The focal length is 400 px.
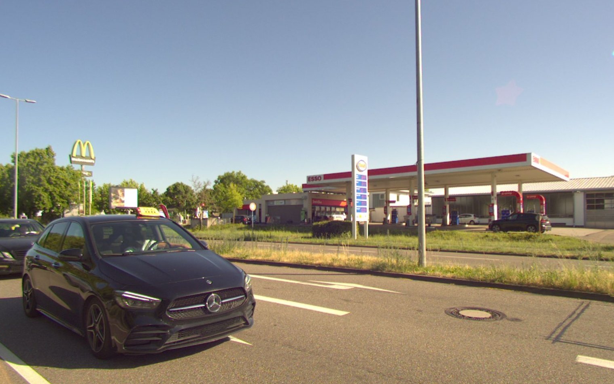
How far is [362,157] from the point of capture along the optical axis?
32119 mm

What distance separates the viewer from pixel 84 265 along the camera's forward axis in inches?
186

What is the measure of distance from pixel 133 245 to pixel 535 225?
1215 inches

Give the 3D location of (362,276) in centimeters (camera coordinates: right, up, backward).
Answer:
(135, -200, -979)

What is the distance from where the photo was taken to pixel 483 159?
108ft

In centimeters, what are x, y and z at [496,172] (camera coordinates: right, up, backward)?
(1664, 168, -3539)

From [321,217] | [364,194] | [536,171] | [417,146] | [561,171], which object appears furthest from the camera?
[321,217]

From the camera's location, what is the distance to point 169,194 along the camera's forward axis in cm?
7226

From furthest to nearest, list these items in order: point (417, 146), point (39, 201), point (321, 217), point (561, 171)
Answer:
point (39, 201), point (321, 217), point (561, 171), point (417, 146)

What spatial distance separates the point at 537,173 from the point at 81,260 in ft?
131

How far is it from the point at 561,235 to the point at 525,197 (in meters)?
15.7

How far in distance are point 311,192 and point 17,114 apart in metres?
34.7

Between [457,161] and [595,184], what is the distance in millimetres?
27502

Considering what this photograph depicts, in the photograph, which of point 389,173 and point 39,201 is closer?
point 389,173

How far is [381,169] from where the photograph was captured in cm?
3933

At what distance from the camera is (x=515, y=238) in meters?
27.6

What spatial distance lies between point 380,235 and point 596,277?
27.4 m

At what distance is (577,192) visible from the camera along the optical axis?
48.1m

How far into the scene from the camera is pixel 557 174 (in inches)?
1487

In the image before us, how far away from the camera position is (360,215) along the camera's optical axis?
31.5m

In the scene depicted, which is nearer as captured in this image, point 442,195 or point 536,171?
point 536,171

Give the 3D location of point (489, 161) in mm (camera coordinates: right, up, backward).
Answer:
(14826, 2437, -32736)
